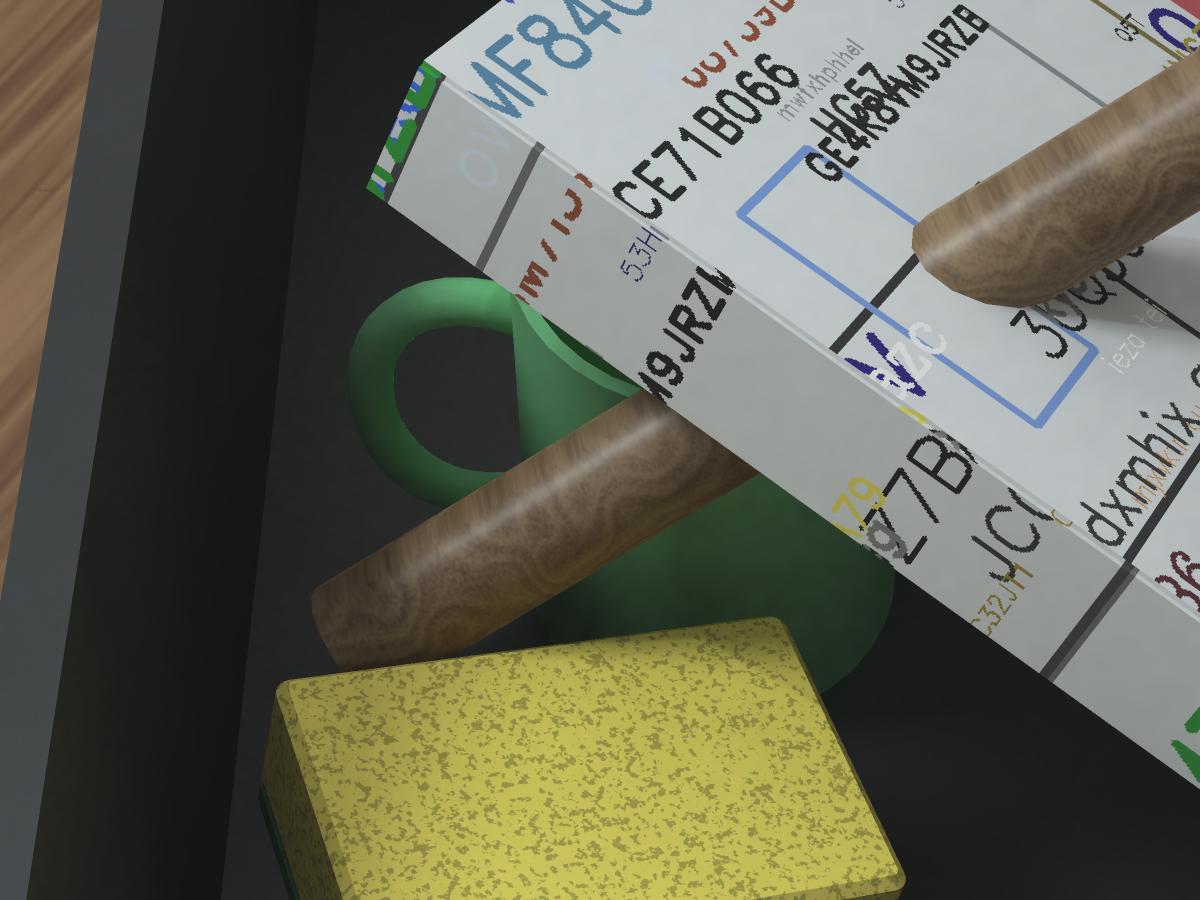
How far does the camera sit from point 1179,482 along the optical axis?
0.525 metres

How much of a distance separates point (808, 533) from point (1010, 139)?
0.303 feet

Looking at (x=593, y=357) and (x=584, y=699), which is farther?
(x=593, y=357)

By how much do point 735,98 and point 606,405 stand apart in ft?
0.223

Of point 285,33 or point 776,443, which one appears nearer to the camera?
point 776,443

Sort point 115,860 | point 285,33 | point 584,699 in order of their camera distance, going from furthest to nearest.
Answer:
point 285,33 > point 584,699 > point 115,860

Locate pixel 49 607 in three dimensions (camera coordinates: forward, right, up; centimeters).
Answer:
(48.4, -8.9, -2.5)

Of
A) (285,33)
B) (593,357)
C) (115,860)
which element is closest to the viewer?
(115,860)

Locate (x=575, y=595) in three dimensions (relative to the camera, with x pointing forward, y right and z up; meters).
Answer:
(0.647, -0.005, -0.031)

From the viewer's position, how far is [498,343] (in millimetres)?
729

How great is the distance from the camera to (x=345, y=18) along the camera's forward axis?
0.796 meters

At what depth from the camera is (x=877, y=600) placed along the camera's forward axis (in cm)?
66.0

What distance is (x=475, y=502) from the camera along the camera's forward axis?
1.853 feet

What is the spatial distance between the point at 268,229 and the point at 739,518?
0.534 ft

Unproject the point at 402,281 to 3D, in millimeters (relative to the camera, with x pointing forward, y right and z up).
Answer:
(741, -49, 42)

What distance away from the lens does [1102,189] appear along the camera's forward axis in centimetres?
53.0

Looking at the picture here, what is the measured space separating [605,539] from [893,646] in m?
0.136

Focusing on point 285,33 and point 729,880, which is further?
point 285,33

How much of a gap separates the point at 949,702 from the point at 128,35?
0.776ft

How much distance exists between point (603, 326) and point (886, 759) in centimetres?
16.3

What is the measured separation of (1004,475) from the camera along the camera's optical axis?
0.509 meters

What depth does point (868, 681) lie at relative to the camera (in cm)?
66.9

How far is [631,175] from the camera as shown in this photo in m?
0.525
